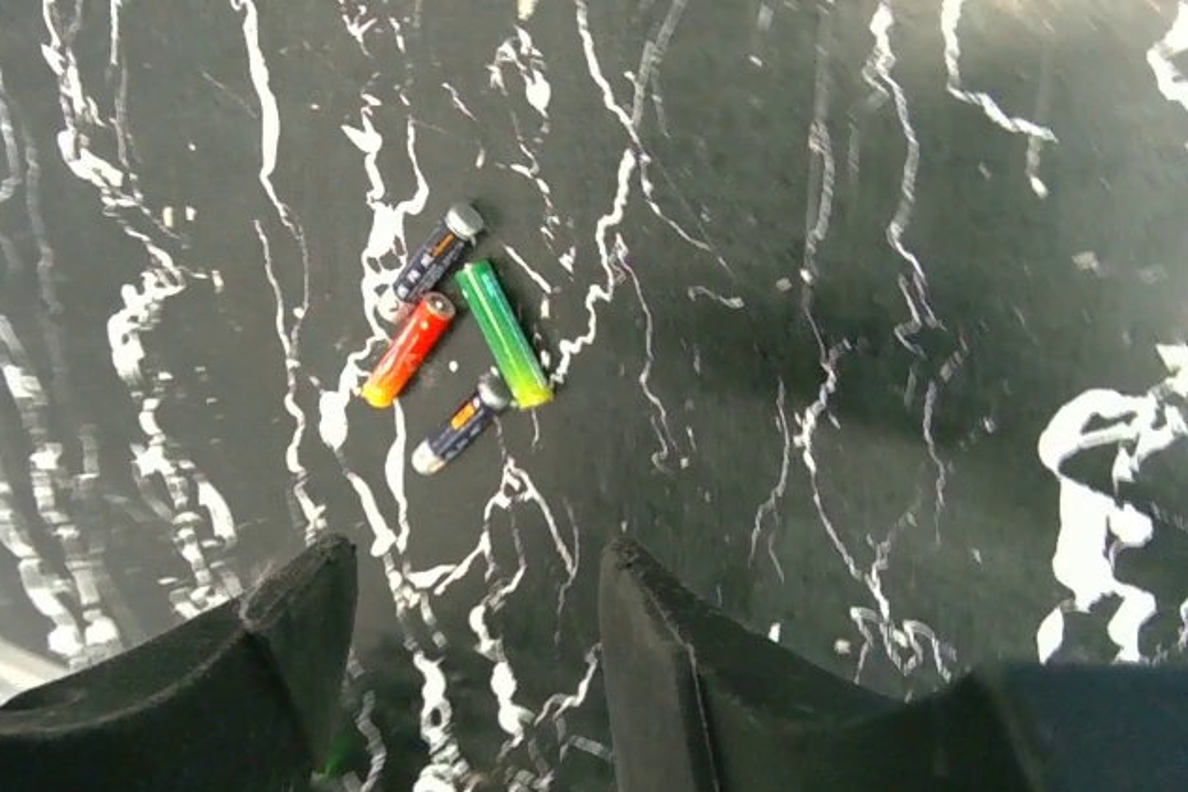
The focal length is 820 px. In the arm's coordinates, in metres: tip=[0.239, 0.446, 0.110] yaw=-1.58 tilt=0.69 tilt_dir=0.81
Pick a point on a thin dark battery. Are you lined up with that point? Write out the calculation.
Thin dark battery: pixel (487, 403)
Spot straight below the gripper: (656, 406)
Error right in the picture: about -0.048 m
Error up in the picture: about -0.005 m
Picture right, in the arm's axes = (cos(yaw), sin(yaw)) = (cos(-1.58), sin(-1.58)) = (-0.009, -1.000)
Picture up, in the arm's axes = (-sin(yaw), cos(yaw)) = (1.000, -0.009)
Move = error right * picture right + error up * picture up = -0.048 * (-0.009, -1.000) + (-0.005) * (1.000, -0.009) = (-0.005, 0.048) m
New position = tip + move = (0.239, 0.446) + (-0.005, 0.048) = (0.234, 0.494) m
Distance to move = sqrt((-0.005)^2 + 0.048^2) = 0.048 m
Lined up (within 0.02 m)? 0.048 >= 0.02, so no
